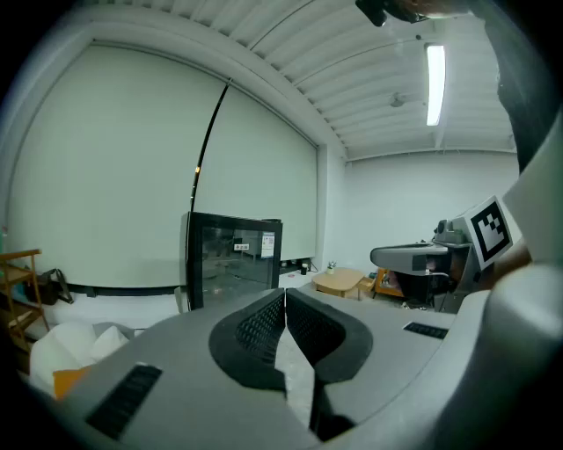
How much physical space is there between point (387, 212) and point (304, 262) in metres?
1.921

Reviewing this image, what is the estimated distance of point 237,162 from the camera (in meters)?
1.176

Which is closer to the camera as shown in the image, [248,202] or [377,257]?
[377,257]

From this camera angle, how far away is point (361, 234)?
249.0cm

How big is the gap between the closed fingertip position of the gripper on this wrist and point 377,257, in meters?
0.131

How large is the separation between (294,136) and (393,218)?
91.57 inches

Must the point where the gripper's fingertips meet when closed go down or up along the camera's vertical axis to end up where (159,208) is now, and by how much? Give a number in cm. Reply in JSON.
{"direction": "up", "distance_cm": 16.7}

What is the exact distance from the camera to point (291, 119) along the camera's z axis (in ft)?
5.316

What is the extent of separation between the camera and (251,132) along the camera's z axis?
125.2cm

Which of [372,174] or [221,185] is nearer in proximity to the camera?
[221,185]

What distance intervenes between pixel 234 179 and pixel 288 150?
921 mm

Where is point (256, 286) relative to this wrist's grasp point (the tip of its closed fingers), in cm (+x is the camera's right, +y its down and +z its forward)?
(-11.5, 20.2, 39.9)

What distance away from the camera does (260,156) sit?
1.360 meters

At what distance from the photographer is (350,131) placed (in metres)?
2.014

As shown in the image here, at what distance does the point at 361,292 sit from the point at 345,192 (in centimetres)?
200.3

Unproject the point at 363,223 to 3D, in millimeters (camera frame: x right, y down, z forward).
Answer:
(1666, -19, 2487)

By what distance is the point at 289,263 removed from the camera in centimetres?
206.3

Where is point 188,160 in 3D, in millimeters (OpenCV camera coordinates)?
(-742, -509, 864)

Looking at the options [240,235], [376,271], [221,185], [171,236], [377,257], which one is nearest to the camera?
[377,257]

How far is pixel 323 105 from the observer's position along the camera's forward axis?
1569mm

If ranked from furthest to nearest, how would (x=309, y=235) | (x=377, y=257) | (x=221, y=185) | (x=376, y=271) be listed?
(x=376, y=271) → (x=309, y=235) → (x=221, y=185) → (x=377, y=257)

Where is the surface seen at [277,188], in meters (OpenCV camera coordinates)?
(-0.060, -0.431, 1.548)

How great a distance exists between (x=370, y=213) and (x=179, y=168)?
3044 mm

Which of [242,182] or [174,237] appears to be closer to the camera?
[174,237]

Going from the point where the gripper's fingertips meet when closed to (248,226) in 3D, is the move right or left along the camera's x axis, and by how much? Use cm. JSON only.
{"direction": "left", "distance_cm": 13.3}

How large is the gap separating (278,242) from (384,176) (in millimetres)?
2916

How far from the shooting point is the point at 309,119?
1.643 metres
